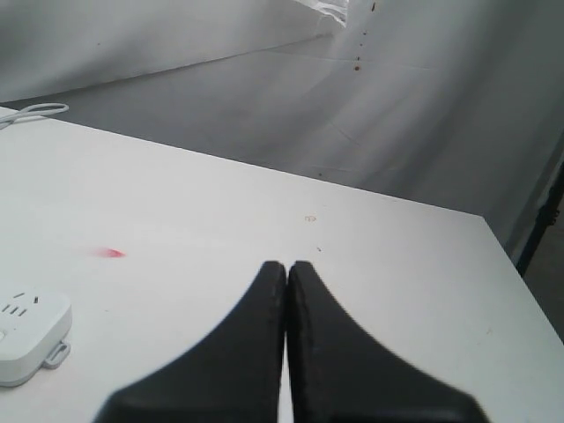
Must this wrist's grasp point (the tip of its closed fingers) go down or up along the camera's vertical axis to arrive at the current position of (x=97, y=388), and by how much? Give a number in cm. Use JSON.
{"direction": "down", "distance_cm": 10.2}

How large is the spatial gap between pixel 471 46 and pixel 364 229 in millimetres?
502

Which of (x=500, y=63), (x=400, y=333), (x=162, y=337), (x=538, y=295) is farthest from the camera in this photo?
(x=538, y=295)

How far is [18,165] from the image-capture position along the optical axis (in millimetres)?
550

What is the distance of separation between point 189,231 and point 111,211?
0.093m

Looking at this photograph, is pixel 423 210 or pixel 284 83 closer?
pixel 423 210

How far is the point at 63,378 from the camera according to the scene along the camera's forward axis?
1.006 ft

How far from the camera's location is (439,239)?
59.7cm

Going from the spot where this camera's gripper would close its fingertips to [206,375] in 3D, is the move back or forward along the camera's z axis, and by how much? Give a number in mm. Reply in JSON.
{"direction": "back", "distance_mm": 58}

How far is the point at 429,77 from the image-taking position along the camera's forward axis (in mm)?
881

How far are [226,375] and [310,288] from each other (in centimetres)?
4.0

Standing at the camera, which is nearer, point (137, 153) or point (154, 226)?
point (154, 226)

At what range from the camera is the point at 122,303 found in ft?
1.245

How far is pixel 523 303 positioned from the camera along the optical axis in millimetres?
499

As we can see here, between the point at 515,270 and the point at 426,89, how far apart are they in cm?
45.5

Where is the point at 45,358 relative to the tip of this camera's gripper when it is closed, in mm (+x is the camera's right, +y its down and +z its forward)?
(-168, 83, 189)

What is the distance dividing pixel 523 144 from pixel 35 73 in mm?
1042

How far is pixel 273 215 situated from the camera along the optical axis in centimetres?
56.3

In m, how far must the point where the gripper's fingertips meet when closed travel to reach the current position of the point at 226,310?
0.290

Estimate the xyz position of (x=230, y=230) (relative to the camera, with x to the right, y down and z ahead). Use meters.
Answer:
(-0.060, 0.044, 0.512)

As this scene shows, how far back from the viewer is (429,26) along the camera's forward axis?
2.760ft

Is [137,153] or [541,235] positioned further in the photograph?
[541,235]

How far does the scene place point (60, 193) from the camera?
51.2 centimetres

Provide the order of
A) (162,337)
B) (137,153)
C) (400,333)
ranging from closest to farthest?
1. (162,337)
2. (400,333)
3. (137,153)

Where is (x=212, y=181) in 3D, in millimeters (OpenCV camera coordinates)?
(-97, -16, 613)

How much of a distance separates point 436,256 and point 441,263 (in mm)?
17

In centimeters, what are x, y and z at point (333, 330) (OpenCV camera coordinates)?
(1.0, 2.5, 8.0)
